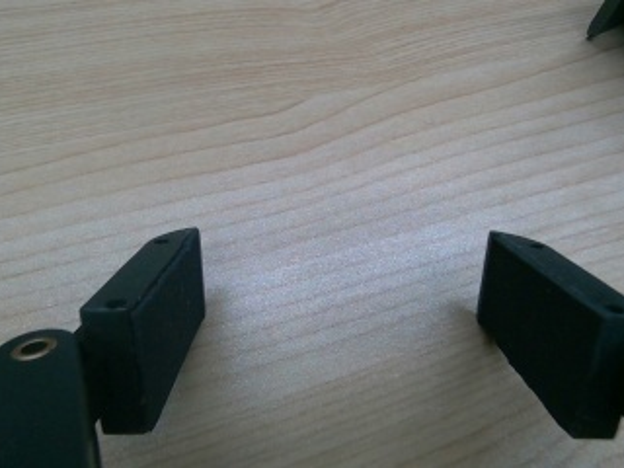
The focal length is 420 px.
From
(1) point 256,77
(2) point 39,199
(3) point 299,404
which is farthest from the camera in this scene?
(1) point 256,77

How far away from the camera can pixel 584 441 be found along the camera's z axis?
3.61 inches

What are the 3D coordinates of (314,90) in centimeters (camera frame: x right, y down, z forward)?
(0.1, -4.9, 14.5)

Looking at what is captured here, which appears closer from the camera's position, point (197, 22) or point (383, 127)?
point (383, 127)

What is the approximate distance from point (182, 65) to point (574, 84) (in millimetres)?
139

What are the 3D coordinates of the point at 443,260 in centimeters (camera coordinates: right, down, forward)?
(3.6, 0.7, 11.6)

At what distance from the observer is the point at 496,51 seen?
0.518 ft

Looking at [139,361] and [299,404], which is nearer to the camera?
[139,361]

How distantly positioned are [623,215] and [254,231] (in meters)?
0.107

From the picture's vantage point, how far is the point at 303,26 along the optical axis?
161 mm

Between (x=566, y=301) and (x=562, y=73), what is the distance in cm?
11.9

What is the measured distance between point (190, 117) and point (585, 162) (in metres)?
0.126

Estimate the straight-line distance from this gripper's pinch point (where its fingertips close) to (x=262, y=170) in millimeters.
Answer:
37

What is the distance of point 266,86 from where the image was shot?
145 millimetres

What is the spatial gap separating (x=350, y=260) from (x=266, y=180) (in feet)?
0.115

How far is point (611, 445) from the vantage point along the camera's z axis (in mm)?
84

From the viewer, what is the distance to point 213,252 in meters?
0.114

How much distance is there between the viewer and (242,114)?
13.9 centimetres

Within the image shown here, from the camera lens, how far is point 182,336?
79 mm

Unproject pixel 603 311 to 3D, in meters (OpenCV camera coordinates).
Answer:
(0.042, 0.011, 0.062)

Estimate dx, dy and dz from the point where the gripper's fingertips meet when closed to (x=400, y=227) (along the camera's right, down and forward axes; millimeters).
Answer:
(18, -9, 6)

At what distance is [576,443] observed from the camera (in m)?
0.094

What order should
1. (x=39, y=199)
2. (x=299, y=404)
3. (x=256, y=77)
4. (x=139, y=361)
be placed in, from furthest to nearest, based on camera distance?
(x=256, y=77) > (x=39, y=199) > (x=299, y=404) > (x=139, y=361)

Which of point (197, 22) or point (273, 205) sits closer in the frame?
point (273, 205)

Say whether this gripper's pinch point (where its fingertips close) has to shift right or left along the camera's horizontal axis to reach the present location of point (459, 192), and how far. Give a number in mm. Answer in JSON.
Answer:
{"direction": "right", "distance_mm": 37}

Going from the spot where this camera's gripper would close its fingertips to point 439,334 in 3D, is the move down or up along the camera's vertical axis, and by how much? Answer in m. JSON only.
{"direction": "down", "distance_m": 0.017}
